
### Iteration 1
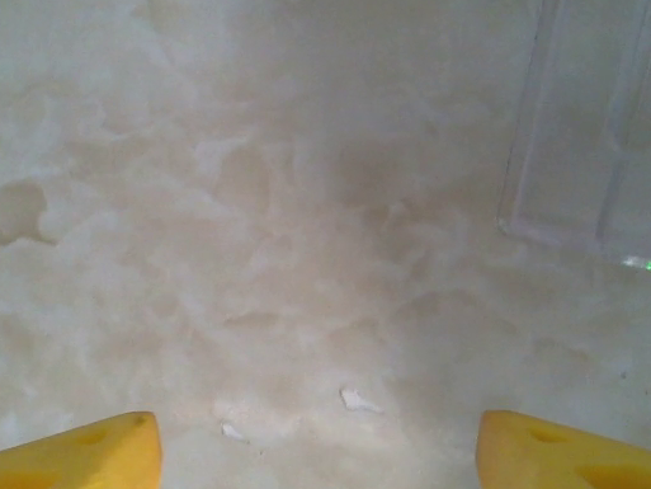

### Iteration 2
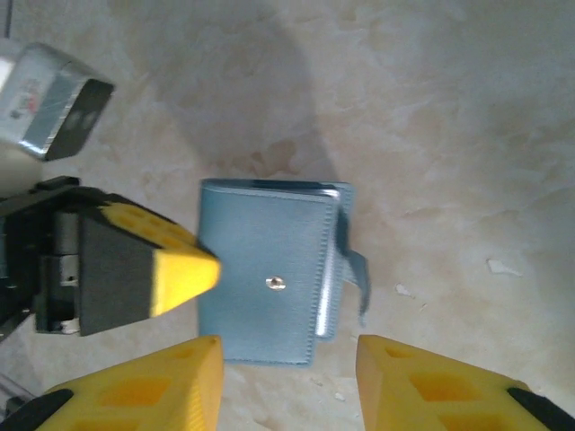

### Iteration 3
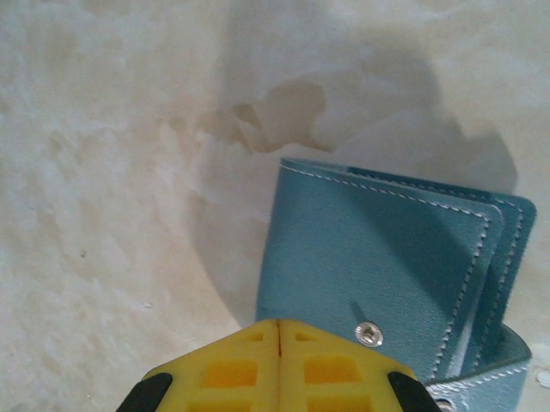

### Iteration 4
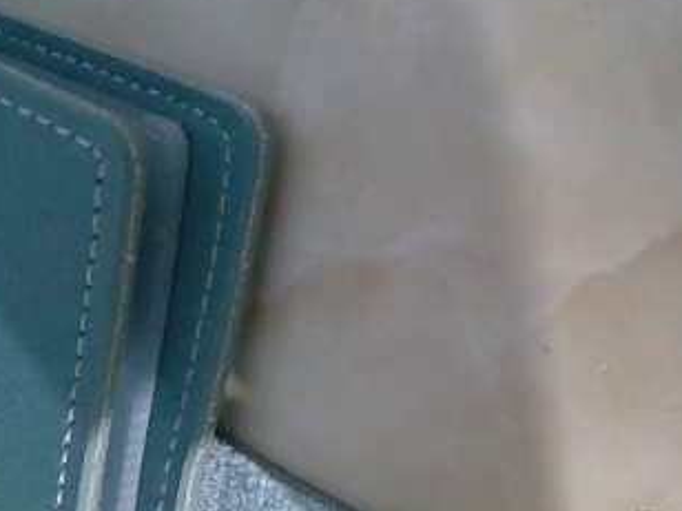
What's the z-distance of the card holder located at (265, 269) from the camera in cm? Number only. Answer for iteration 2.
18.7
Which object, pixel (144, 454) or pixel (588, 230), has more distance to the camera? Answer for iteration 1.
pixel (588, 230)
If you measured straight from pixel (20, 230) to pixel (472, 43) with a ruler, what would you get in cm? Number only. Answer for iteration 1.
19.0
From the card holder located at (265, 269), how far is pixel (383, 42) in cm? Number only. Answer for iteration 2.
16.3
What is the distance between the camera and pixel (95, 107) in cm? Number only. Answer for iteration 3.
17.9
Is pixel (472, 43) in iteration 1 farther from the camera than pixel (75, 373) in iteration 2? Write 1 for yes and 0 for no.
0
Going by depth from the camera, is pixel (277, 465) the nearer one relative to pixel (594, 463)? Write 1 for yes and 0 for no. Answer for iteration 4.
0
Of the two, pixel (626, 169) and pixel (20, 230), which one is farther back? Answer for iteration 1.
pixel (20, 230)
